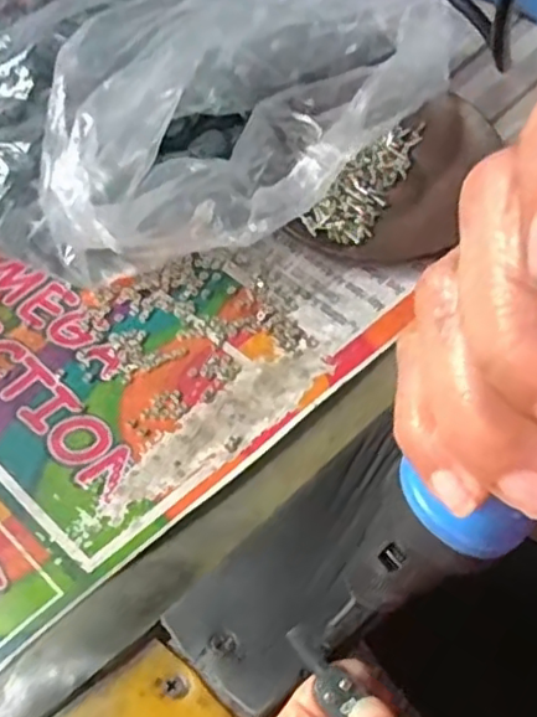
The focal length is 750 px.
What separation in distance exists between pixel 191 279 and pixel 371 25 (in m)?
0.17

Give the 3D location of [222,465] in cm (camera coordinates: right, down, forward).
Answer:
(-1.8, 4.2, 28.9)

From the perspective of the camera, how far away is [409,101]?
1.199ft

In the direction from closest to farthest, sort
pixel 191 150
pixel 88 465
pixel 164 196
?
pixel 88 465, pixel 164 196, pixel 191 150

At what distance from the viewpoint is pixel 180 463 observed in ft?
0.96

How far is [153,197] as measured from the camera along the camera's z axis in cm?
32.2

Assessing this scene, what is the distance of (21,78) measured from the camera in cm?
37.0

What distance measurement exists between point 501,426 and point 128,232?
8.72 inches

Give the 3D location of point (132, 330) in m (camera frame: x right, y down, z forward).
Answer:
(-0.060, -0.011, 0.336)

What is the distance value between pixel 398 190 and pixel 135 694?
0.26 m

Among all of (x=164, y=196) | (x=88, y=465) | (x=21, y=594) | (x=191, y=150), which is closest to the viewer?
(x=21, y=594)

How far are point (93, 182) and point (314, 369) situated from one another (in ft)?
0.38

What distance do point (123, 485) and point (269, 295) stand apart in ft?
0.36

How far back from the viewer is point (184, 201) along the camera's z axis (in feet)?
1.10

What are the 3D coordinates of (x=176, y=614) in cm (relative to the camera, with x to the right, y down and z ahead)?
(-3.1, 8.7, 24.6)

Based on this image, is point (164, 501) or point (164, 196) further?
point (164, 196)

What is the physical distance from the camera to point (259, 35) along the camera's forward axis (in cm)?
40.2

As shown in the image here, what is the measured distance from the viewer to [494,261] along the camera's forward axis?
129 millimetres

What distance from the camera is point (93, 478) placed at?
290 millimetres

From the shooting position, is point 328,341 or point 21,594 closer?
point 21,594

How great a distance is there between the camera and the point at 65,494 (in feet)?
0.94

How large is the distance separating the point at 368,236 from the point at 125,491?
16.1 centimetres

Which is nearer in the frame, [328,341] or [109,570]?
[109,570]
